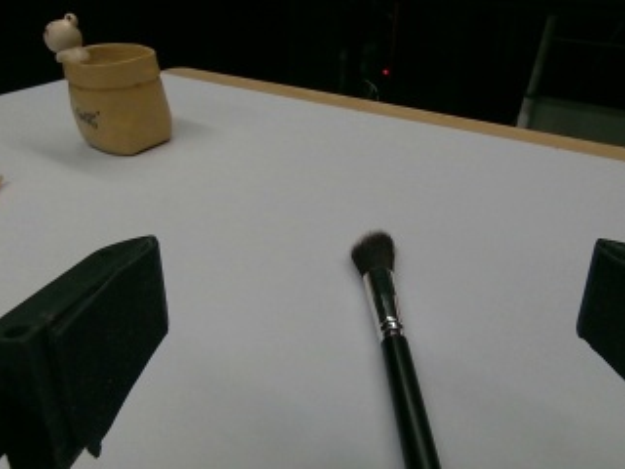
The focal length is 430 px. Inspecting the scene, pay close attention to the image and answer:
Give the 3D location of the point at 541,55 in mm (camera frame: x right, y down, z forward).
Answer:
(781, -608, 1395)

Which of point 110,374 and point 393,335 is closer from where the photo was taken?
point 110,374

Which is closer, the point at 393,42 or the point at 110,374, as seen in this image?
the point at 110,374

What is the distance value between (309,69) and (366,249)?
1479 millimetres

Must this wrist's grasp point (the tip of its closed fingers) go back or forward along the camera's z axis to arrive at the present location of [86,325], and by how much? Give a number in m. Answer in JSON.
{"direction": "back", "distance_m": 0.047}

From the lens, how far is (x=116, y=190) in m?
0.323

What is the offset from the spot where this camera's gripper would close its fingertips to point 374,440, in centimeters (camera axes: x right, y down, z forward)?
(0.8, 6.9, 4.2)

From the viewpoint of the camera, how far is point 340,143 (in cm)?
38.7

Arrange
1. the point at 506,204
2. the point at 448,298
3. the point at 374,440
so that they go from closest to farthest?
the point at 374,440
the point at 448,298
the point at 506,204

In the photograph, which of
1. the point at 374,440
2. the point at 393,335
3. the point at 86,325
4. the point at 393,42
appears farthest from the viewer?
the point at 393,42

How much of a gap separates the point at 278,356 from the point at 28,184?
0.875 feet

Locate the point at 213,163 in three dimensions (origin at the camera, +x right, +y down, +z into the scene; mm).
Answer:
(-82, -60, 359)

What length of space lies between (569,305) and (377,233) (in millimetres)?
104

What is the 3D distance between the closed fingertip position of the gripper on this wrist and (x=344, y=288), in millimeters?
114

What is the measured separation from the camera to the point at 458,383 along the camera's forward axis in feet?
0.564

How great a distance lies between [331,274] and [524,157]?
22.7 cm

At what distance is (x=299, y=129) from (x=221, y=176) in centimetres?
11.5

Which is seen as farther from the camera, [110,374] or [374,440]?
[374,440]

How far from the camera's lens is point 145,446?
156 mm

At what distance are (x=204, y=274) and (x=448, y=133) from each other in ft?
0.915

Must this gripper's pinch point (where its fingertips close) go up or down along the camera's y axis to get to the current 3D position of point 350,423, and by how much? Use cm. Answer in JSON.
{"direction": "down", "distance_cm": 6.5}

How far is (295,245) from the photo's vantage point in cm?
25.8

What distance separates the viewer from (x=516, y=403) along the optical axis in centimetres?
16.3

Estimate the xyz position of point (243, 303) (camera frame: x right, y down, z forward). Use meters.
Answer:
(-0.034, 0.035, 0.216)

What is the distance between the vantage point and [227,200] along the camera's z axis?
30.6 centimetres

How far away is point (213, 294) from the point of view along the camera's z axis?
22.3cm

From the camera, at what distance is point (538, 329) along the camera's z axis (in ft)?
0.639
